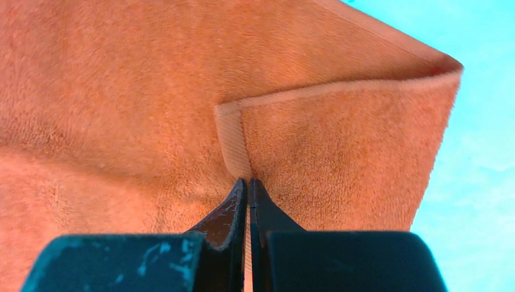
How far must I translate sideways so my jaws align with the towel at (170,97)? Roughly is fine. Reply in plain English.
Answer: I need to move sideways to line up with the towel at (170,97), and the move is 4 cm to the left.
